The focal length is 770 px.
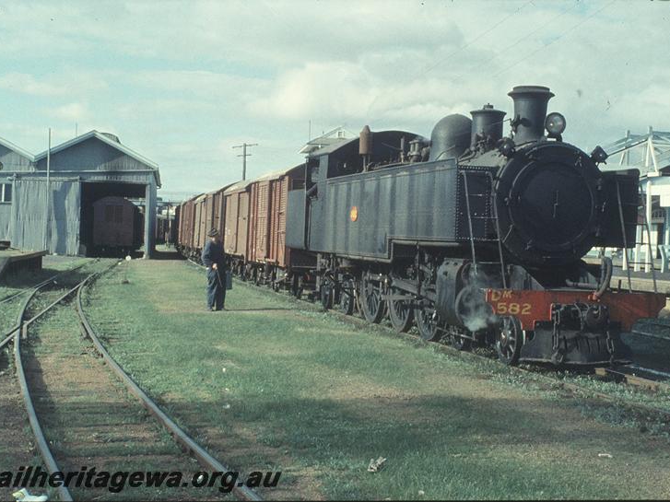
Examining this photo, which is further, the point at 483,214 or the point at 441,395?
the point at 483,214

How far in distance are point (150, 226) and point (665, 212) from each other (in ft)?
81.6

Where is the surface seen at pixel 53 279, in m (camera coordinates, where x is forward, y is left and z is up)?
(23.17, 8.41, -0.86)

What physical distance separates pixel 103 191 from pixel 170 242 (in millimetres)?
18220

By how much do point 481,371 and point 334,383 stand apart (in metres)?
1.97

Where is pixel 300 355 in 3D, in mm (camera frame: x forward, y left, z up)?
(10108, 447, -1366)

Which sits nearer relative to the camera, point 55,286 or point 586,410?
point 586,410

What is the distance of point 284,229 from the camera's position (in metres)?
18.5

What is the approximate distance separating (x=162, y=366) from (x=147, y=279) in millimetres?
15244

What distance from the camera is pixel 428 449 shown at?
19.1 feet

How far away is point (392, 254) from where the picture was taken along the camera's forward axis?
11.9m

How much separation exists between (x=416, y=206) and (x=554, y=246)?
6.87 ft

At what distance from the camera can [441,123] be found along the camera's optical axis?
11.3m

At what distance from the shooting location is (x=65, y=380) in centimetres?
867

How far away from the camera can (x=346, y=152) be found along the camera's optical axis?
15.1 metres

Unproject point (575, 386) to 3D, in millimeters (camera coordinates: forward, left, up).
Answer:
(8187, -2567, -1445)

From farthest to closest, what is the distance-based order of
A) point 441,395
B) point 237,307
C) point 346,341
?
point 237,307 → point 346,341 → point 441,395

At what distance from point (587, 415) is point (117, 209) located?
37587mm

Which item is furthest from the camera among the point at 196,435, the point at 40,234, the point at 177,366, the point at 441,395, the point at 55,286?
the point at 40,234

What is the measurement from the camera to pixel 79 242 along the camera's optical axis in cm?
3942

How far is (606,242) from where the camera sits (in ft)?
33.7

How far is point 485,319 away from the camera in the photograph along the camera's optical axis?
9579mm

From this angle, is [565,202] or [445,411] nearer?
[445,411]
